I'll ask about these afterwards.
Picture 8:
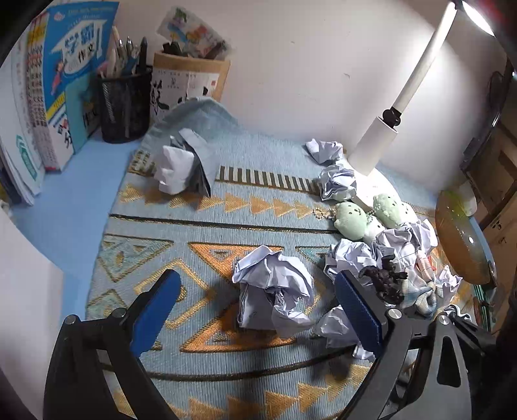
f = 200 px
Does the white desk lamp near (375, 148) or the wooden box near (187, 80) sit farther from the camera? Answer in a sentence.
Comparing how far the white desk lamp near (375, 148) and the wooden box near (187, 80) are from the camera, the farther is the white desk lamp.

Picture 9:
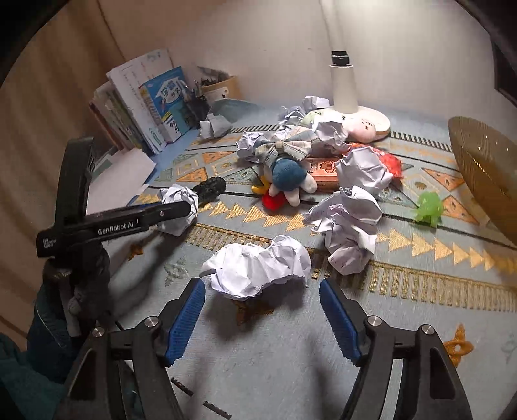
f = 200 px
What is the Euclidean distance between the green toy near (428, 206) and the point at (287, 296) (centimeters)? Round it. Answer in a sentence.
The green toy near (428, 206) and the point at (287, 296) are 18 centimetres apart.

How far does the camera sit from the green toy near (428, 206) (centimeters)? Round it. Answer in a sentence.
The picture puts the green toy near (428, 206) at a depth of 16 centimetres.

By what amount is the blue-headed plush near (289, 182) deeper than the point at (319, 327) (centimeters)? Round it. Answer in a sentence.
The difference in camera distance, the blue-headed plush near (289, 182) minus the point at (319, 327), is 6 centimetres.

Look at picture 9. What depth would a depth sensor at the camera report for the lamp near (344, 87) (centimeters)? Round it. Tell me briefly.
The lamp near (344, 87) sits 28 centimetres from the camera.

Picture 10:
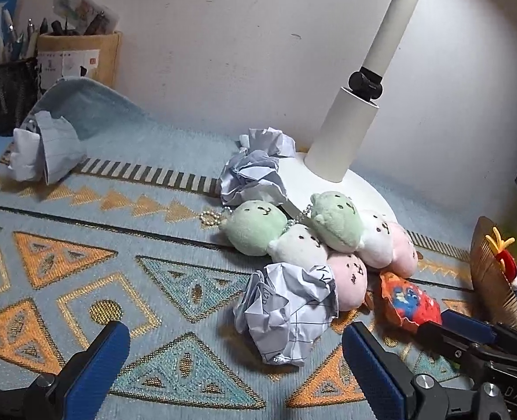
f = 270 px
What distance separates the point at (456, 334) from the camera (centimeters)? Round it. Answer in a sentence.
The camera is separated from the point at (456, 334) by 13 centimetres.

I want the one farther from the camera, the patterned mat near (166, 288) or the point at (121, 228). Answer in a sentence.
Between the point at (121, 228) and the patterned mat near (166, 288), the one that lies farther from the camera is the point at (121, 228).

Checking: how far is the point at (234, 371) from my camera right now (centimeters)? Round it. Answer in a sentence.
The picture puts the point at (234, 371) at a depth of 13 centimetres.

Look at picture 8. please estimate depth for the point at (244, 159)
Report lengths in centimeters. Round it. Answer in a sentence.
The picture puts the point at (244, 159) at a depth of 26 centimetres.

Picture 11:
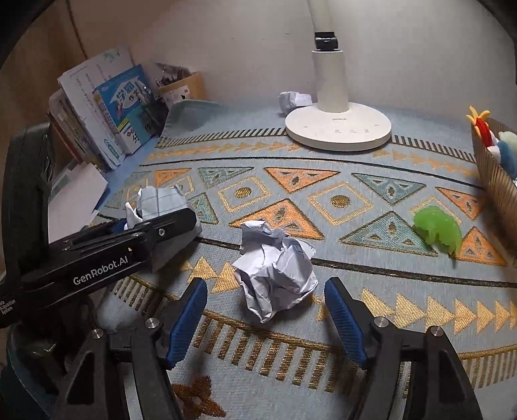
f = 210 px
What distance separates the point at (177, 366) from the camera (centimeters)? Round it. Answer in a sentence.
Seen from the camera, the point at (177, 366) lies at a depth of 11 centimetres.

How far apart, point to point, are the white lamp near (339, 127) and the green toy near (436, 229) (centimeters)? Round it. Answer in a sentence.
The segment joining the white lamp near (339, 127) and the green toy near (436, 229) has a length of 18 centimetres.

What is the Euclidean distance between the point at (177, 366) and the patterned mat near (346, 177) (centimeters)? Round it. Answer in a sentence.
The point at (177, 366) and the patterned mat near (346, 177) sit about 23 centimetres from each other.

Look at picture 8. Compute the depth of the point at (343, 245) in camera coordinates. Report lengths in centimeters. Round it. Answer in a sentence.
From where the picture was taken, the point at (343, 245) is about 16 centimetres away.

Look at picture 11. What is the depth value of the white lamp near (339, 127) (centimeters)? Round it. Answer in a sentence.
The camera is separated from the white lamp near (339, 127) by 25 centimetres.

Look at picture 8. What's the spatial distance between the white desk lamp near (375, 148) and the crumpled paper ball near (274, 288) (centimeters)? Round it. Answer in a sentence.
The segment joining the white desk lamp near (375, 148) and the crumpled paper ball near (274, 288) has a length of 29 centimetres.

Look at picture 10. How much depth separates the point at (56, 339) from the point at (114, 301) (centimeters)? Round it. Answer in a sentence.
The depth gap between the point at (56, 339) and the farther point at (114, 301) is 3 centimetres.

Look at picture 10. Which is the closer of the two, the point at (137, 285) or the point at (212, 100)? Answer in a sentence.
Depth-wise, of the point at (137, 285) and the point at (212, 100), the nearer is the point at (137, 285).

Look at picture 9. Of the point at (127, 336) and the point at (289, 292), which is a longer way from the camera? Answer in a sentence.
Between the point at (127, 336) and the point at (289, 292), the greater distance from the camera belongs to the point at (289, 292).

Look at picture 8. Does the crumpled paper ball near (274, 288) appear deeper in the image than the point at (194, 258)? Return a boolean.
False

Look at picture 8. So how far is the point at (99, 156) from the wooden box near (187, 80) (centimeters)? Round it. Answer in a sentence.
The direct distance between the point at (99, 156) and the wooden box near (187, 80) works out to 15 centimetres.

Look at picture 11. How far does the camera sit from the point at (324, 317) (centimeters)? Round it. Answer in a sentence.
The camera is separated from the point at (324, 317) by 12 centimetres.

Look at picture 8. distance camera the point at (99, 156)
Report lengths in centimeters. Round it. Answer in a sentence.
In camera coordinates, the point at (99, 156) has a depth of 19 centimetres.

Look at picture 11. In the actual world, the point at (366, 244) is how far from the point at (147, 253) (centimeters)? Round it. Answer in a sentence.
The direct distance between the point at (366, 244) and the point at (147, 253) works out to 15 centimetres.

